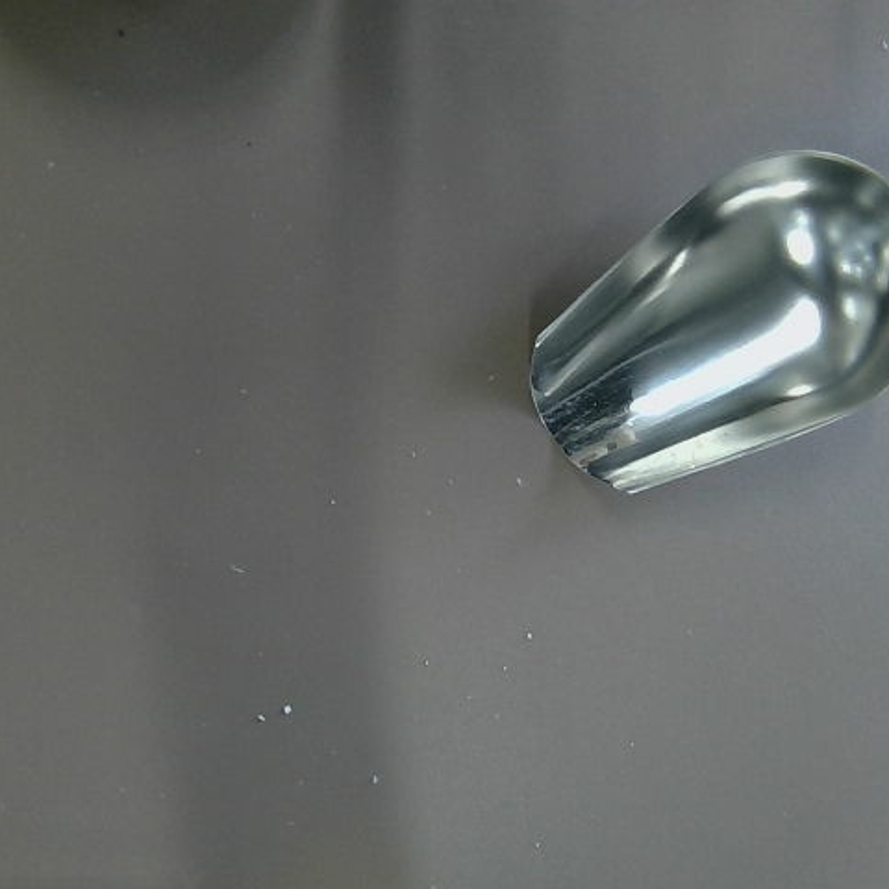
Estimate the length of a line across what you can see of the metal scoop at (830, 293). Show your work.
True size: about 9.4 cm
Opposite edges: (763, 159), (879, 391)
Size in pixels = sqrt((879 - 763)^2 + (391 - 159)^2) = 259 px
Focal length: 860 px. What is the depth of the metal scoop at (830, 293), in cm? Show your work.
Distance from the camera = focal length * true size / size in pixels = 860 * 9.4 / 259 = 31.2 cm
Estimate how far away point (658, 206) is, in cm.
34.0
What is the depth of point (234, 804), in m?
0.349
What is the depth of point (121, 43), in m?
0.334
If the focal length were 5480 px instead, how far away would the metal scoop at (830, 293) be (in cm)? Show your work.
Distance from the camera = focal length * true size / size in pixels = 5480 * 9.4 / 259 = 198.9 cm
